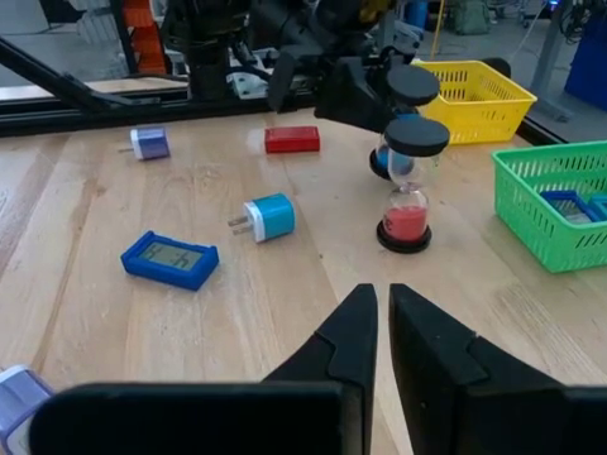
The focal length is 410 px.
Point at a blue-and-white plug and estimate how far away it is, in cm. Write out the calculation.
Location: (267, 220)
Opposite edges: (232, 227), (293, 210)
Size in pixels = sqrt((293 - 232)**2 + (227 - 210)**2) = 63 px
True size ~ 5.2 cm
Distance from the camera = focal length * true size / size in pixels = 410 * 5.2 / 63 = 33.8 cm
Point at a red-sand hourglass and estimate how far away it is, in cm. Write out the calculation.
Location: (416, 134)
Opposite edges: (396, 252), (420, 117)
Size in pixels = sqrt((420 - 396)**2 + (252 - 117)**2) = 137 px
True size ~ 10.6 cm
Distance from the camera = focal length * true size / size in pixels = 410 * 10.6 / 137 = 31.7 cm
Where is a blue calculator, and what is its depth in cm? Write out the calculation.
Location: (168, 260)
Opposite edges: (128, 250), (213, 271)
Size in pixels = sqrt((213 - 128)**2 + (271 - 250)**2) = 88 px
True size ~ 6.5 cm
Distance from the camera = focal length * true size / size in pixels = 410 * 6.5 / 88 = 30.3 cm
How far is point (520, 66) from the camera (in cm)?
313.1
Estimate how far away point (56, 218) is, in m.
0.361
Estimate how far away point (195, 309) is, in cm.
28.5
